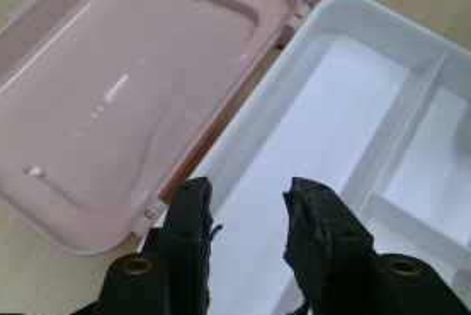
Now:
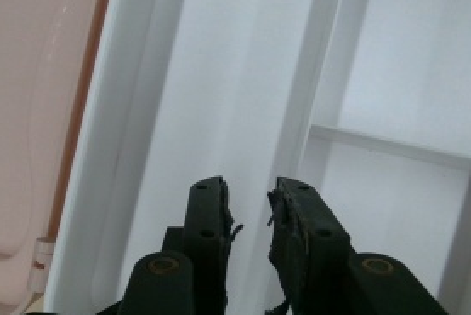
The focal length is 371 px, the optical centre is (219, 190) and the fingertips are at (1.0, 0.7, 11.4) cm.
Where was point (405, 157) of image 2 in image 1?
[417, 244]
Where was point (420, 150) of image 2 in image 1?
[431, 233]
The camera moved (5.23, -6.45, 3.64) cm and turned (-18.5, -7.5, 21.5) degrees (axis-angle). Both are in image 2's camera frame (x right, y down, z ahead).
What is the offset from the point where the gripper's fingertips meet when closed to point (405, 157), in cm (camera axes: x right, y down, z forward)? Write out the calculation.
Match in image 1: (417, 244)
Lens distortion: small
Corrected for the turn = (417, 244) rotated by (18.5, 7.5, -21.5) degrees = (477, 28)
Disparity in y = 28 - 157 = -129 px
Pixels from centre = 28 - 190 = -162 px
Depth = (focal length × move down - pixels from centre × move ahead) / disparity = (371 × (-6.45) - (-162) × 3.64) / (-129) = (-2392.95 - (-589.68)) / (-129) = -1803.27 / (-129) = 14.0 cm
Right of the camera = (x - centre x) × depth / focal length = (405 - 219) × 14.0 / 371 = 7.0 cm
Down from the camera = (y - centre y) × depth / focal length = (157 - 190) × 14.0 / 371 = -1.2 cm
From the fingertips = (right, down, depth) - fingertips = (7.0, -1.2, 14.0) - (1.0, 0.7, 11.4) = (6.0, -1.9, 2.6) cm
Between the fingers? no
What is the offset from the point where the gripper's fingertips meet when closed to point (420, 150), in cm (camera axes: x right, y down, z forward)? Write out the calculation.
Match in image 1: (431, 233)
Lens distortion: small
Corrected for the turn = (431, 233) rotated by (18.5, 7.5, -21.5) degrees = (491, 9)
Disparity in y = 9 - 150 = -141 px
Pixels from centre = 9 - 190 = -181 px
Depth = (focal length × move down - pixels from centre × move ahead) / disparity = (371 × (-6.45) - (-181) × 3.64) / (-141) = (-2392.95 - (-658.84)) / (-141) = -1734.11 / (-141) = 12.3 cm
Right of the camera = (x - centre x) × depth / focal length = (420 - 219) × 12.3 / 371 = 6.7 cm
Down from the camera = (y - centre y) × depth / focal length = (150 - 190) × 12.3 / 371 = -1.3 cm
From the fingertips = (right, down, depth) - fingertips = (6.7, -1.3, 12.3) - (1.0, 0.7, 11.4) = (5.7, -2.0, 0.9) cm
Between the fingers? no
